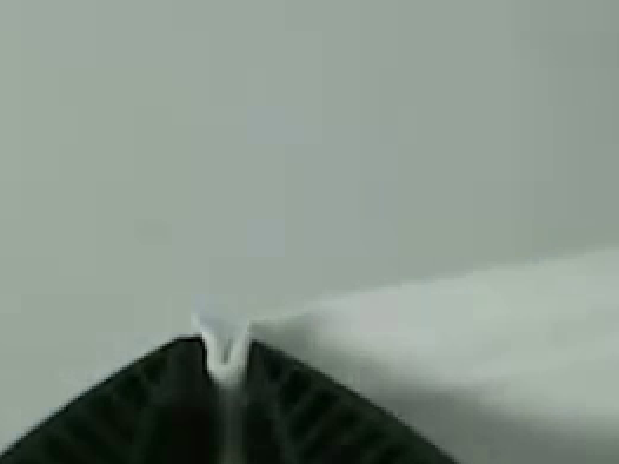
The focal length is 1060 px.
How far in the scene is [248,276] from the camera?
20.48 inches

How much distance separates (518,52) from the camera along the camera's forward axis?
18.00 inches

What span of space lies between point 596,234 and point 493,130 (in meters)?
0.096

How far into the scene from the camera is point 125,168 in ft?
1.501

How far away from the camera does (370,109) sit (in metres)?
0.462

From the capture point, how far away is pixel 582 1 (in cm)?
44.7

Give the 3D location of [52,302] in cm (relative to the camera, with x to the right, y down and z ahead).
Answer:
(-12.3, 3.4, 50.7)

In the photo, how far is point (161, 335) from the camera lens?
1.760ft

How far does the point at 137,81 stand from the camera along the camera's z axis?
0.430 meters

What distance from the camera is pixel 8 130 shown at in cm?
43.3

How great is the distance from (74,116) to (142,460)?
0.343 meters

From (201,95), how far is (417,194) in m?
0.121

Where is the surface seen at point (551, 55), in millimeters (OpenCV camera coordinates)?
(105, -77, 461)

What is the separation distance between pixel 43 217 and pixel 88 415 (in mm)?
366

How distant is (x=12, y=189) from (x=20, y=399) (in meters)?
0.143

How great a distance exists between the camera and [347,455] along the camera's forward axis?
0.369 feet

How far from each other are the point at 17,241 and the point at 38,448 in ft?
1.253

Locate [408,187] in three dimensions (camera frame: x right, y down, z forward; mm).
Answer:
(46, -21, 497)
